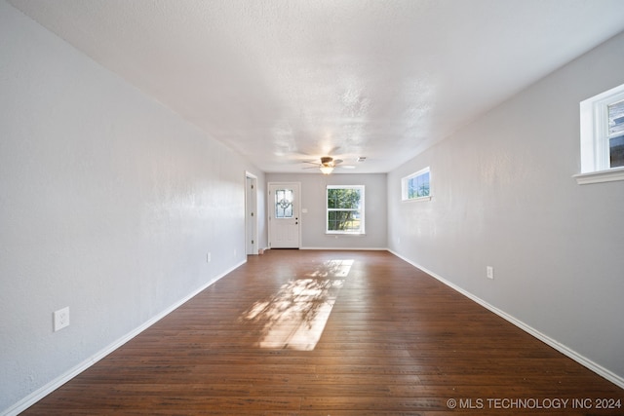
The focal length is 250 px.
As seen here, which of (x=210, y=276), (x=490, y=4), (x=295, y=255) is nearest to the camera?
(x=490, y=4)

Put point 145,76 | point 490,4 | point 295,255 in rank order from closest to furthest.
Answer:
1. point 490,4
2. point 145,76
3. point 295,255

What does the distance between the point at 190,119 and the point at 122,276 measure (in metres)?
1.91

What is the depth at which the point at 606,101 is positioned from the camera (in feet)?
5.68

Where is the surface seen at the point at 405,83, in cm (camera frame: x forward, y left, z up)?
(216, -80, 108)

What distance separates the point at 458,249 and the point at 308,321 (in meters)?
2.32

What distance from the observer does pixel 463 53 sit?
1.76 metres

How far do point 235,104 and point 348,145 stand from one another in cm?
212

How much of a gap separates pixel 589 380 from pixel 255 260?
512cm

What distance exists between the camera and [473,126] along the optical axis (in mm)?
3076

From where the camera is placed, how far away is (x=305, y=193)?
7301 mm

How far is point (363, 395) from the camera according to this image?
154cm

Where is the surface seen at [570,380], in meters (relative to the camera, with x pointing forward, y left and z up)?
(1.64, -1.70, -1.13)

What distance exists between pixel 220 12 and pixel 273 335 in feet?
7.91

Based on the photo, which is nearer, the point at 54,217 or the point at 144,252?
the point at 54,217

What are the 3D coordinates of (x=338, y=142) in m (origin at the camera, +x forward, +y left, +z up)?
(3.98, -0.43, 1.04)

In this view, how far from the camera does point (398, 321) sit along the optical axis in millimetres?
2502

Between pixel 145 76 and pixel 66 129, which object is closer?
pixel 66 129

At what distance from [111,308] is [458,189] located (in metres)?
4.04

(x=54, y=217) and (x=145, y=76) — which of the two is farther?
(x=145, y=76)

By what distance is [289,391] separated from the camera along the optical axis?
157cm

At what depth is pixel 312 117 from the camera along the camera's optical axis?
291cm

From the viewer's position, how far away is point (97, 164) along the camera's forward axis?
1.89 meters
